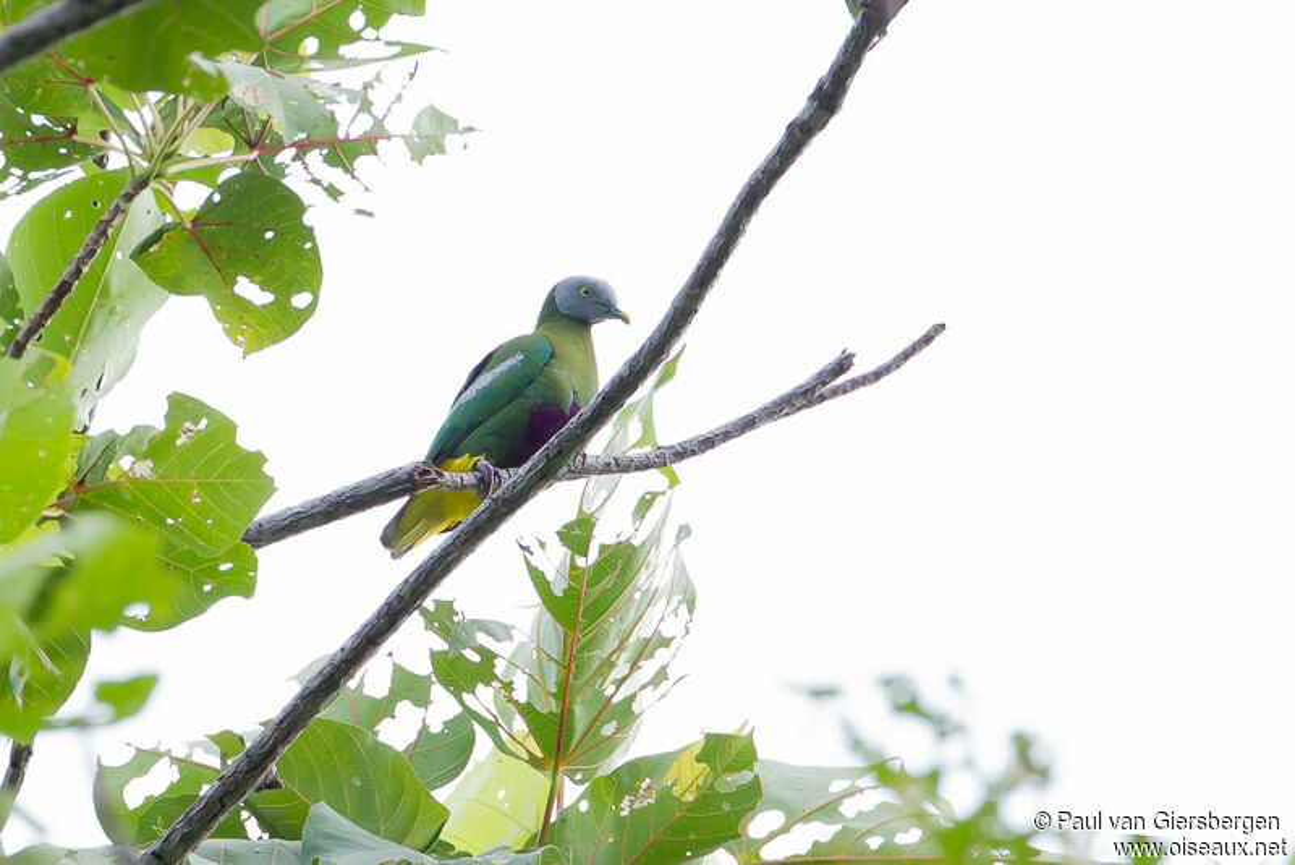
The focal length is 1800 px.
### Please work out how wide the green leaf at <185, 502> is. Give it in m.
approximately 0.121 m

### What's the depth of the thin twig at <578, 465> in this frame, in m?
approximately 1.148 m

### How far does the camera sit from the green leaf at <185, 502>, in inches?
approximately 40.5 in

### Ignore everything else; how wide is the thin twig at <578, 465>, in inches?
approximately 0.5 in

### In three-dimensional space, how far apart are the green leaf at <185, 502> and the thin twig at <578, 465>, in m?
approximately 0.252 m

